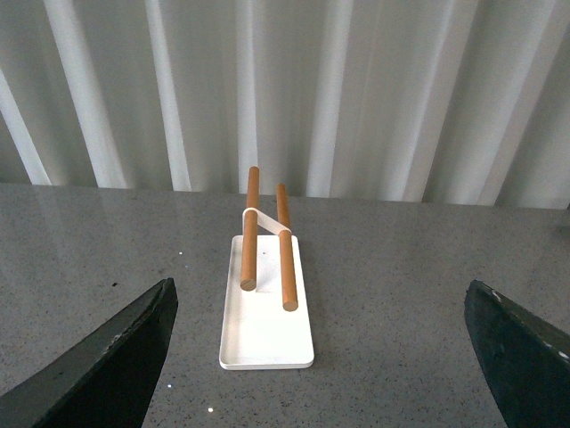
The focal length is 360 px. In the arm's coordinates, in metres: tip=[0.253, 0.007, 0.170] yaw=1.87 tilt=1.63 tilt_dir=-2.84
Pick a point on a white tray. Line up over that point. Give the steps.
White tray: at (264, 336)
Going straight down, the gripper lands: below the image
Error right in the image ≈ -0.027 m
Error up in the image ≈ 0.234 m
Image right, in the arm's axes = (cos(yaw), sin(yaw)) = (cos(1.87), sin(1.87)) = (-0.295, 0.956)
Image up, in the arm's axes = (-sin(yaw), cos(yaw)) = (-0.956, -0.295)
Move = error right × image right + error up × image up = -0.027 × (-0.295, 0.956) + 0.234 × (-0.956, -0.295) = (-0.216, -0.095) m
Goal = tip + move = (0.253, 0.007) + (-0.216, -0.095) = (0.037, -0.088) m
Distance to move = √((-0.216)² + (-0.095)²) = 0.236 m
Already lined up (within 0.02 m)? 0.236 ≥ 0.02, so no
